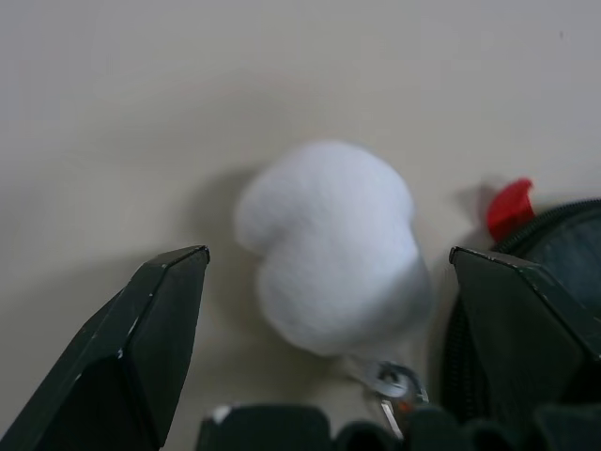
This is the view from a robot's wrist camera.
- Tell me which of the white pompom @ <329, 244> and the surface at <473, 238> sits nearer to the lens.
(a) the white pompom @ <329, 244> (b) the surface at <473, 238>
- a
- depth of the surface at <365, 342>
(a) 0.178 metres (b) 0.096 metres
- b
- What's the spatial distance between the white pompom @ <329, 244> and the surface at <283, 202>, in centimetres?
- 1.6 centimetres
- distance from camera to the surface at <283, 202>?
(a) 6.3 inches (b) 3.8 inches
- b
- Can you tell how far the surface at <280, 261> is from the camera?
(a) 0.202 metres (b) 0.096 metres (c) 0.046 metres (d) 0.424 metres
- b
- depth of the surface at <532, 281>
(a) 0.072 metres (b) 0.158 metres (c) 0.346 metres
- a
